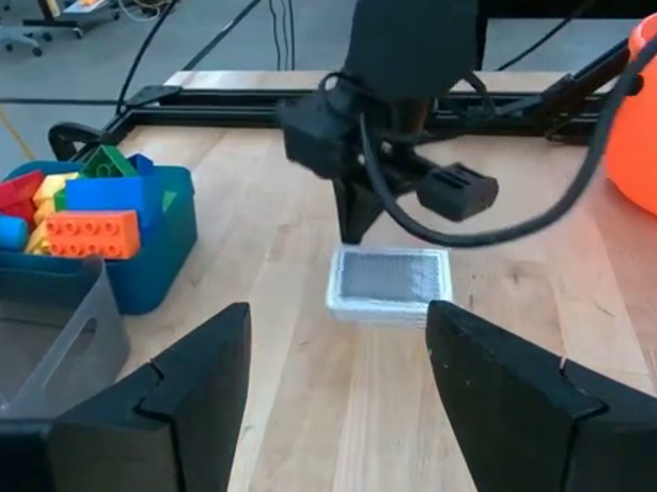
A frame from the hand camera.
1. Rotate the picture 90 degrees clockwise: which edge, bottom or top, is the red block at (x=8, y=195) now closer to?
Top
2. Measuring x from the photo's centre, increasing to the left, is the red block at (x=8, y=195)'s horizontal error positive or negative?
Positive
